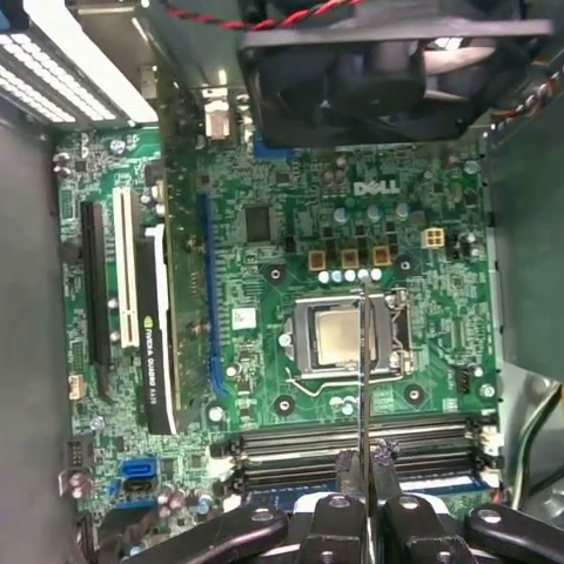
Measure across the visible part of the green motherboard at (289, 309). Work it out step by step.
Real span: about 24.2 cm
Edge pixels: (66, 316), (489, 303)
Span in pixels = sqrt((489 - 66)^2 + (316 - 303)^2) = 423 px
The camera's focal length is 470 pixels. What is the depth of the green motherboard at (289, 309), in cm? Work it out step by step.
Depth = focal length * real span / span in pixels = 470 * 24.2 / 423 = 26.9 cm
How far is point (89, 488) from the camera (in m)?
0.253
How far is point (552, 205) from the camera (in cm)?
21.5
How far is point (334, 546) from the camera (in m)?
0.088
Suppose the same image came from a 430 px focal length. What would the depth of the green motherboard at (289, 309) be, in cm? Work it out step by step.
Depth = focal length * real span / span in pixels = 430 * 24.2 / 423 = 24.6 cm
